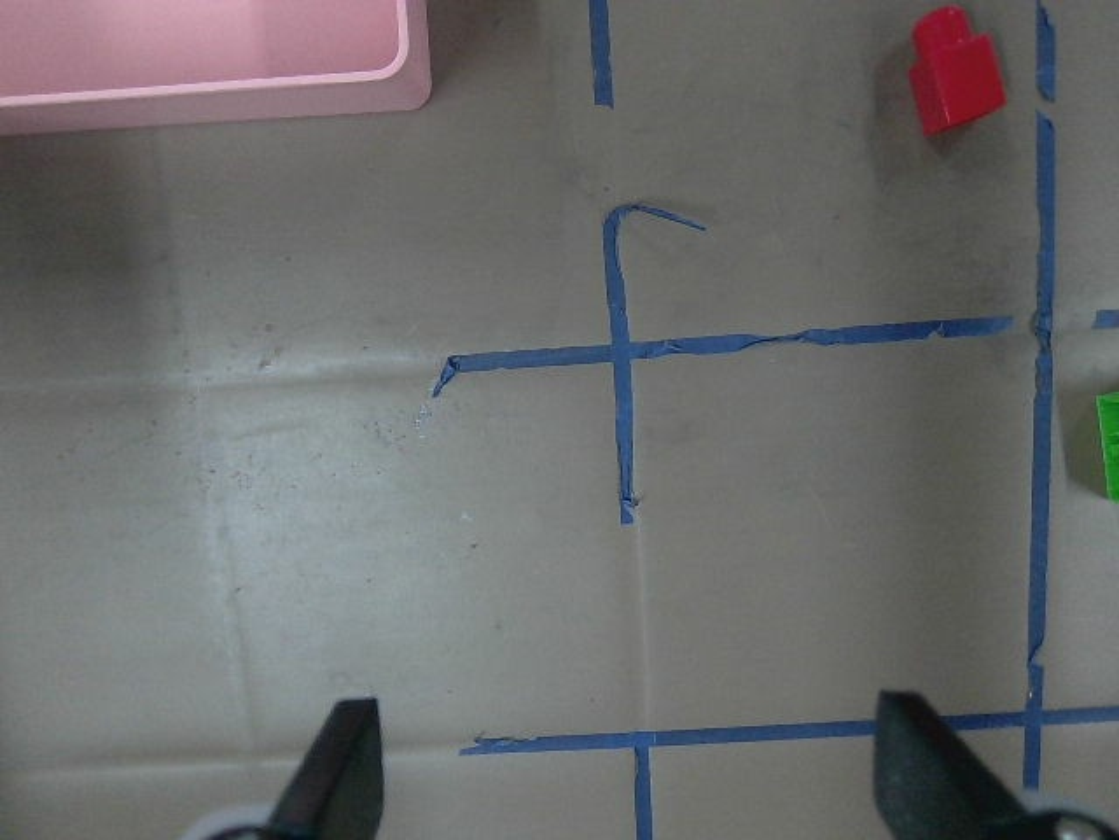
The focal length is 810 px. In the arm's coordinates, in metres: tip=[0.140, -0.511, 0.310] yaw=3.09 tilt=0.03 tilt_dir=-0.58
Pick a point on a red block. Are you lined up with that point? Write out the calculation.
Red block: at (955, 72)
Spot straight below the gripper: (601, 467)
Error right in the image ≈ 0.179 m
Error up in the image ≈ 0.204 m
Image right, in the arm's axes = (cos(yaw), sin(yaw)) = (cos(3.09), sin(3.09)) = (-0.999, 0.052)
Image up, in the arm's axes = (-sin(yaw), cos(yaw)) = (-0.052, -0.999)
Move = error right * image right + error up * image up = 0.179 * (-0.999, 0.052) + 0.204 * (-0.052, -0.999) = (-0.189, -0.194) m
New position = tip + move = (0.140, -0.511) + (-0.189, -0.194) = (-0.049, -0.705) m
Length of the move = sqrt((-0.189)^2 + (-0.194)^2) = 0.271 m
Lined up (within 0.02 m)? 0.271 >= 0.02, so no
